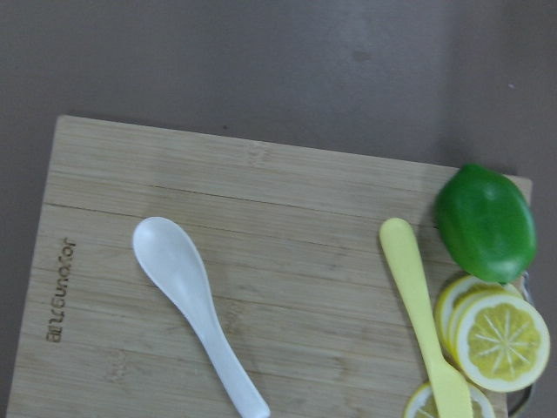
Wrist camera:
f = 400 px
Operator: Estimate, in the real 3D scene, the distance from the point at (446, 152) to the point at (399, 109). (Unit: mm) Return JSON.
Robot: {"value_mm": 46}
Operator: What's the straight distance from the point at (258, 271) over to the point at (520, 22) in mm? Return JSON.
Robot: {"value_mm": 266}
Operator: The point at (98, 275) is less than 100 mm from camera, true? Return JSON.
Robot: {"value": false}
Operator: If I'm looking through this camera, how far away is the point at (345, 39) in mm? Return JSON.
Robot: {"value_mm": 298}
Operator: How far is the point at (258, 271) from where the picture was taken in mm? Return JSON.
Robot: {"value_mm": 279}
